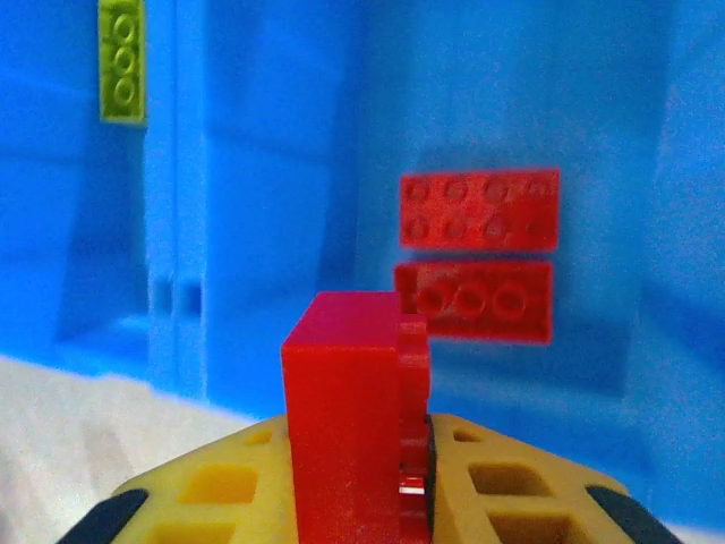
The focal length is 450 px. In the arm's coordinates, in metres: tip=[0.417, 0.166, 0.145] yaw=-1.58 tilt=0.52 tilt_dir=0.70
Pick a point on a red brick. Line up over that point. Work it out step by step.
Red brick: pixel (352, 387)
Going straight down, the gripper lands at: (364, 441)
Offset right in the picture ≈ 0.005 m (as if seen from straight overhead; perspective puts the point's pixel left of the landing spot)
Offset up in the picture ≈ 0.018 m
Picture right, in the arm's axes = (cos(yaw), sin(yaw)) = (cos(-1.58), sin(-1.58)) = (-0.009, -1.000)
Picture up, in the arm's axes = (-sin(yaw), cos(yaw)) = (1.000, -0.009)
Move = offset right × picture right + offset up × picture up = 0.005 × (-0.009, -1.000) + 0.018 × (1.000, -0.009) = (0.018, -0.005) m
New position = tip + move = (0.417, 0.166) + (0.018, -0.005) = (0.435, 0.161) m
Length of the move = √(0.018² + (-0.005)²) = 0.019 m
Lined up before moving (within 0.02 m)? 0.019 < 0.02, so yes
